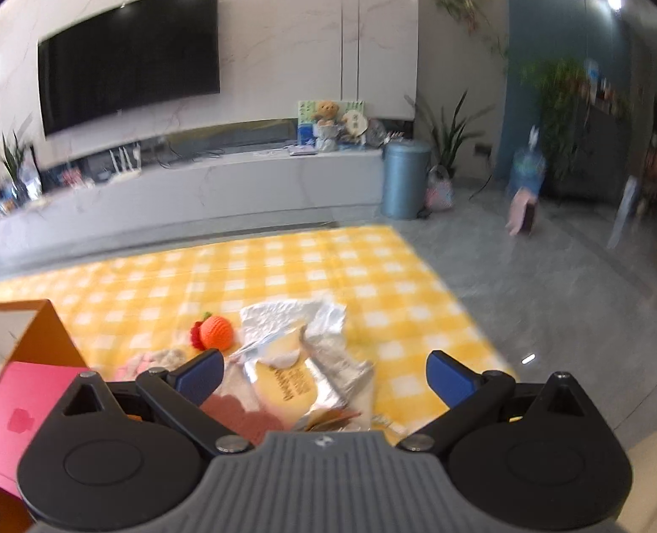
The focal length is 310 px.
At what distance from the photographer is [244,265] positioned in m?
0.505

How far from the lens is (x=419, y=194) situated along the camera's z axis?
5.263ft

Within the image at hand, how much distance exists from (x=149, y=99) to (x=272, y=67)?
709mm

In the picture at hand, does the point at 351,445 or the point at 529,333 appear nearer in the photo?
the point at 351,445

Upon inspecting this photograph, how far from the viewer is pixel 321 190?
1.712 metres

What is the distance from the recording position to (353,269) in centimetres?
49.6

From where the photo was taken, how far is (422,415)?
27.8 centimetres

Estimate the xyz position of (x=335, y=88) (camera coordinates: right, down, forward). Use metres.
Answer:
(0.040, -1.046, 1.653)

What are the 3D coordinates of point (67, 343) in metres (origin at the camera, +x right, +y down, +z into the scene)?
(-0.301, 0.086, 0.264)

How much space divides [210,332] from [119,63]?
1.780 meters

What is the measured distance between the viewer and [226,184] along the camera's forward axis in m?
1.582

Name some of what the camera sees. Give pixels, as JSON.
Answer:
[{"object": "red box", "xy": [26, 410]}]

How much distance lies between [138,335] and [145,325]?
19 millimetres

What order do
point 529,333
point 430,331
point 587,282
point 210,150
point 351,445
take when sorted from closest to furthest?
1. point 351,445
2. point 430,331
3. point 529,333
4. point 587,282
5. point 210,150

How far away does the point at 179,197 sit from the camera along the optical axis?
1.553 metres

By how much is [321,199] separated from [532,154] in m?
1.640

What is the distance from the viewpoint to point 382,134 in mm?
1784

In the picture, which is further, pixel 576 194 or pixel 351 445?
pixel 576 194
